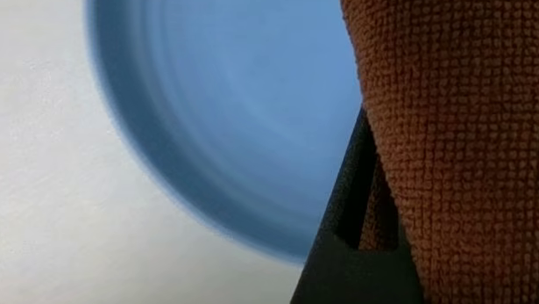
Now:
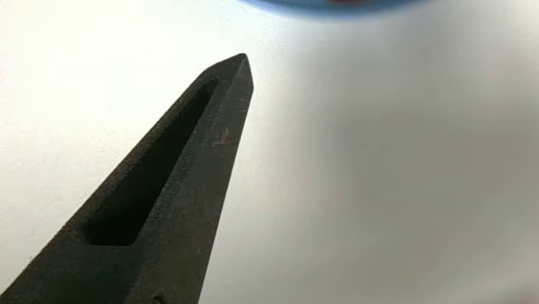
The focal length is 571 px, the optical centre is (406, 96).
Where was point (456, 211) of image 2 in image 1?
out of view
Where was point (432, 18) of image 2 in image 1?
hidden
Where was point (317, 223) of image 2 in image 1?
out of view
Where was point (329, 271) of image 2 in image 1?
out of view
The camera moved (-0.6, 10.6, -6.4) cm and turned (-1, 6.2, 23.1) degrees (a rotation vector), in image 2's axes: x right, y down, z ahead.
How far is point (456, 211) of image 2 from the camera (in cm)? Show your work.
In image 1: out of view, so can't triangulate
Estimated depth ≈ 28.7 cm
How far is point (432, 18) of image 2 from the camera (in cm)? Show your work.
In image 1: hidden, so can't triangulate
Estimated depth ≈ 30.7 cm
